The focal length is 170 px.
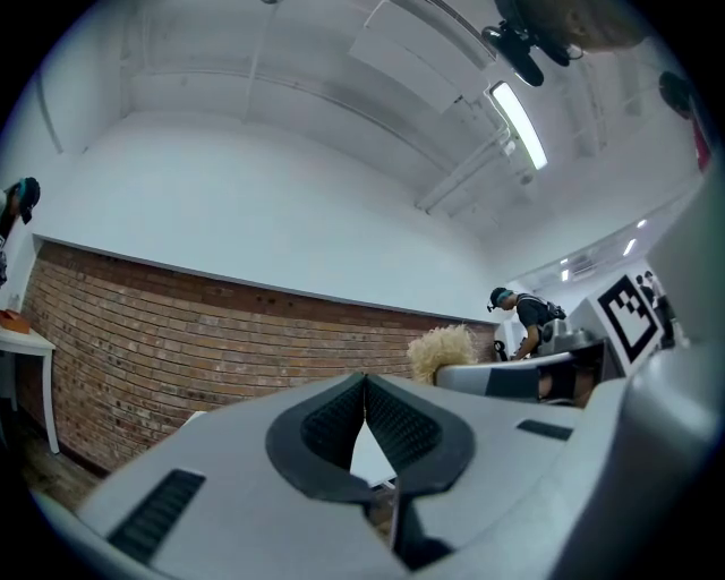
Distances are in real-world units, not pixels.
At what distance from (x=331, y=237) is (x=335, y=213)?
257mm

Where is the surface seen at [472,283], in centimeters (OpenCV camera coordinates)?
(158.2, -8.5, 221.9)

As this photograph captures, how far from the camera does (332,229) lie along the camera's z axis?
4.112 feet

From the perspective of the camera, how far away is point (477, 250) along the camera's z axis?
9.206ft

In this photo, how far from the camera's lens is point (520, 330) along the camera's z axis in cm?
266.2

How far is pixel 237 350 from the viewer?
807 mm

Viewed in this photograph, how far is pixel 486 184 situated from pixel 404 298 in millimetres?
2415

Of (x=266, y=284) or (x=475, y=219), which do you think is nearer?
(x=266, y=284)

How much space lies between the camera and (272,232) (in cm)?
99.6

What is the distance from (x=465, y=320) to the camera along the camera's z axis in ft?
6.28

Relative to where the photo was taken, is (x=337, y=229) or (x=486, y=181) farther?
(x=486, y=181)

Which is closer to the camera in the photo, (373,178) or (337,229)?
(337,229)

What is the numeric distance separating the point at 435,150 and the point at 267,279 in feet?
7.91

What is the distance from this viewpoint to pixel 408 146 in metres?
1.67

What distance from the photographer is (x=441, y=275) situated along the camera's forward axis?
181.6 cm

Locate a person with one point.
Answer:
(529, 309)

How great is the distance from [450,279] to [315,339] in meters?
1.64

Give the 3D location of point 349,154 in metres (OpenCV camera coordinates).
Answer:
(-0.163, -1.639, 1.755)
